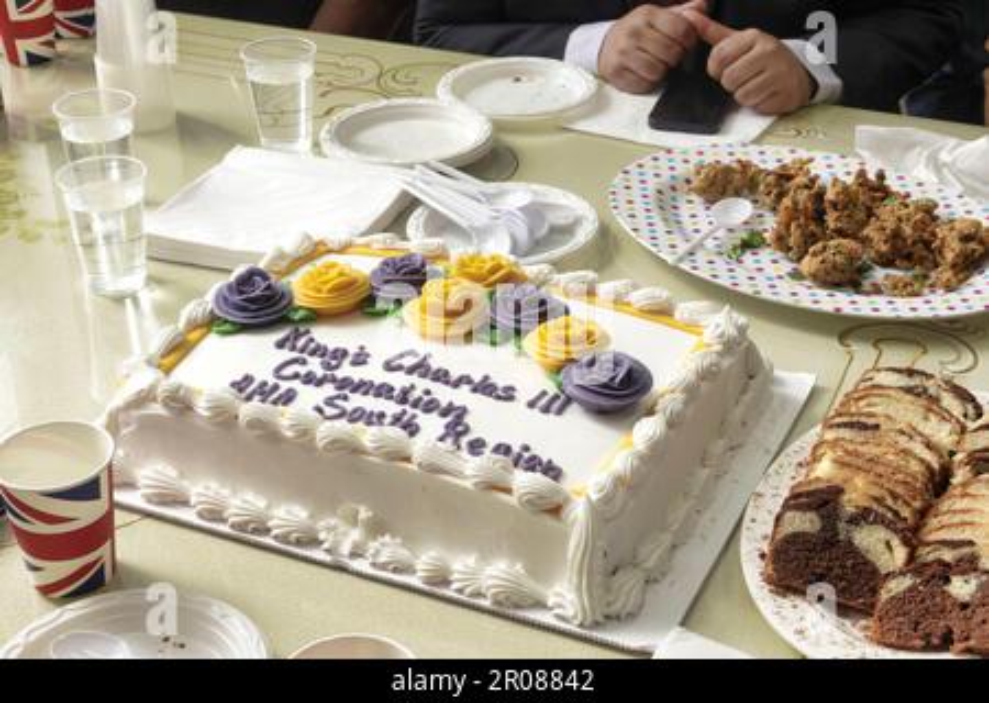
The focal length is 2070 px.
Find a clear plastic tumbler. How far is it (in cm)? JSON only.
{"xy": [108, 220], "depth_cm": 149.9}
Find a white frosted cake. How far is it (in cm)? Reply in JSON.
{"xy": [442, 420], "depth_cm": 126.2}
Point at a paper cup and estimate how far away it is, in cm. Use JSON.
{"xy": [354, 649], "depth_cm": 113.9}
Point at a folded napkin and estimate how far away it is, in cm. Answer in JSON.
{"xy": [269, 207], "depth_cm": 160.7}
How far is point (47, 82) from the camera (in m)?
1.939
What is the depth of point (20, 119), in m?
1.848
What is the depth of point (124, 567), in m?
1.237
